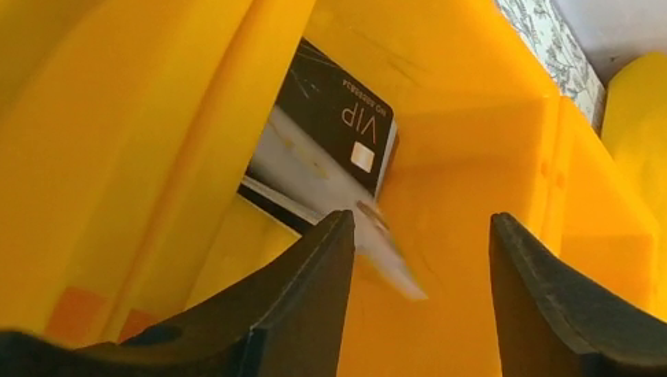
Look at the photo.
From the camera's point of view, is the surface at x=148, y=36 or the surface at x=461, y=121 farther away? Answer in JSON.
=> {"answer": "surface at x=461, y=121"}
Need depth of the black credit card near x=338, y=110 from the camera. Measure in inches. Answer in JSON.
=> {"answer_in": 8.2}
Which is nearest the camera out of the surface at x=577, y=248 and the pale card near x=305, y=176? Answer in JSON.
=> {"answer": "pale card near x=305, y=176"}
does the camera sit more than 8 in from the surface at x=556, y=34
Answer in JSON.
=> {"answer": true}
